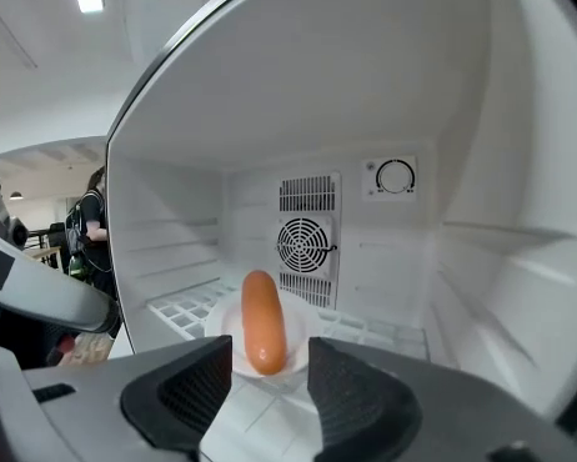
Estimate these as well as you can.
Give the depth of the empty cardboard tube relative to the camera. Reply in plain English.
I'd need a view that shows the empty cardboard tube, and this one doesn't.
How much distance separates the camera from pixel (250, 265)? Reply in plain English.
About 34.2 centimeters from the camera.
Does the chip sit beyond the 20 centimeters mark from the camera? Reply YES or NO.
The camera can't see the chip from here.
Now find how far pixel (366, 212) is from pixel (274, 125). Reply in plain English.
15.5 centimeters or so.
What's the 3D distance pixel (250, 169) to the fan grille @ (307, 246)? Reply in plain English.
Estimated: 17.2 centimeters.
